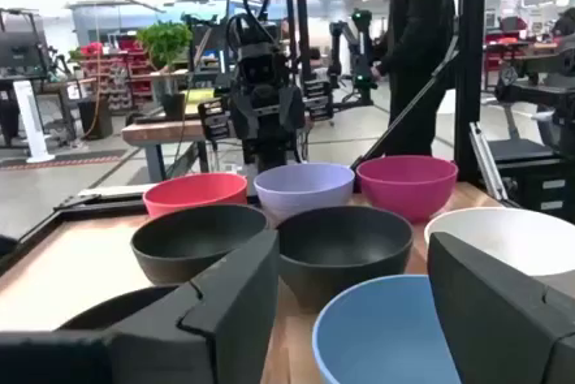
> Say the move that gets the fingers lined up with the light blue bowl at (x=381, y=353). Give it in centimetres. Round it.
Right 4 centimetres, then down 18 centimetres.
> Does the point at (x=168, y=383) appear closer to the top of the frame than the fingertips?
No.
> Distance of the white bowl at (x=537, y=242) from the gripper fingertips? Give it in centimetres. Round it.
40 centimetres.
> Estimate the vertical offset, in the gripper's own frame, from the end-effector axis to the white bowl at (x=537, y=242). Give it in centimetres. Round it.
Down 16 centimetres.
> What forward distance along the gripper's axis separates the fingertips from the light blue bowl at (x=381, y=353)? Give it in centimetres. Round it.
17 centimetres.
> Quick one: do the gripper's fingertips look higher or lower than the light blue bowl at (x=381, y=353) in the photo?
Higher.
